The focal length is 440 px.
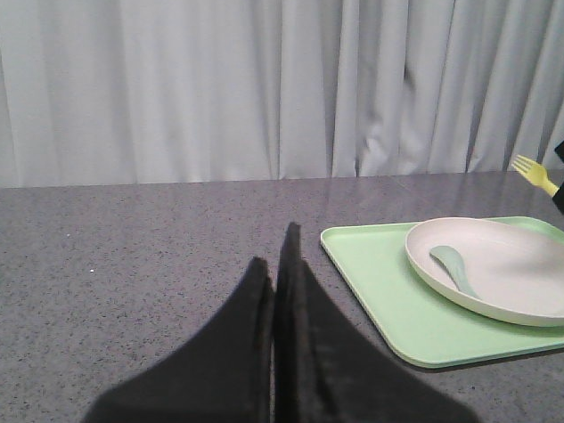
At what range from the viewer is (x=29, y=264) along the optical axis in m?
0.527

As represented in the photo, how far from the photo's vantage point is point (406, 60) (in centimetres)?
82.8

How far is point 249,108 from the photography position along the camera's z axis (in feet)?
2.538

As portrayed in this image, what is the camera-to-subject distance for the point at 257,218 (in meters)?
0.678

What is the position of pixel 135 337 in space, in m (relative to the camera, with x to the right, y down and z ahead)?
(-0.139, 0.119, 0.426)

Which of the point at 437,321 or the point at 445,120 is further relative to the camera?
the point at 445,120

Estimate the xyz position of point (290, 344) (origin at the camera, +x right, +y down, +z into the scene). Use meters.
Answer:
(0.002, 0.027, 0.090)

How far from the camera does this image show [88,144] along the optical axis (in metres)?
0.732

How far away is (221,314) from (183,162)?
0.728m

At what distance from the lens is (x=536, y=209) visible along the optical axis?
771 mm

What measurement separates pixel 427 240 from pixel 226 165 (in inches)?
15.29

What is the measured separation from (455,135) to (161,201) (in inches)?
24.16

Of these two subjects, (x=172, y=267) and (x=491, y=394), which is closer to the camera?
(x=491, y=394)

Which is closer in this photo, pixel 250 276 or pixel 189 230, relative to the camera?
pixel 250 276

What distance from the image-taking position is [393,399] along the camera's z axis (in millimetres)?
62

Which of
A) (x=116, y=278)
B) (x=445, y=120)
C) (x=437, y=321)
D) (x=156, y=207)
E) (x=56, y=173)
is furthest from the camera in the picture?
(x=445, y=120)

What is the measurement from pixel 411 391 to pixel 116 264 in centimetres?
52.4

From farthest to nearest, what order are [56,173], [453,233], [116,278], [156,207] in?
[56,173], [156,207], [453,233], [116,278]

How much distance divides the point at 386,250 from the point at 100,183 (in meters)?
0.499

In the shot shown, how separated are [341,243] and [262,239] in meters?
0.111

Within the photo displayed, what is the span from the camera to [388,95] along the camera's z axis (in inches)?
32.50

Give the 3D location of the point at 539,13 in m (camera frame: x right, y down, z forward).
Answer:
(0.498, -0.383, 0.833)

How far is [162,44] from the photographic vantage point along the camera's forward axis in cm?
69.8
